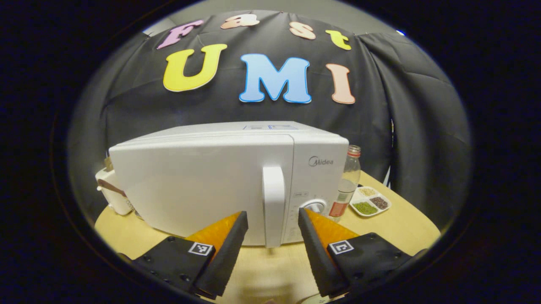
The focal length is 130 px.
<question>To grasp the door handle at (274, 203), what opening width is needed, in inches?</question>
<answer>0.9 inches.</answer>
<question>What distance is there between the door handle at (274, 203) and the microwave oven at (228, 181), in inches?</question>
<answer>2.5 inches.</answer>
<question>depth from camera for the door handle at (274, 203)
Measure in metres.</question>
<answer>0.137 metres.</answer>
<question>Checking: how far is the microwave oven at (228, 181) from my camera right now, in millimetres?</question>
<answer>160 millimetres.</answer>
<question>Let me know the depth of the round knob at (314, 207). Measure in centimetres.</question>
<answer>17.4 centimetres.</answer>
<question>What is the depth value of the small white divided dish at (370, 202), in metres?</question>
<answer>0.351 metres.</answer>
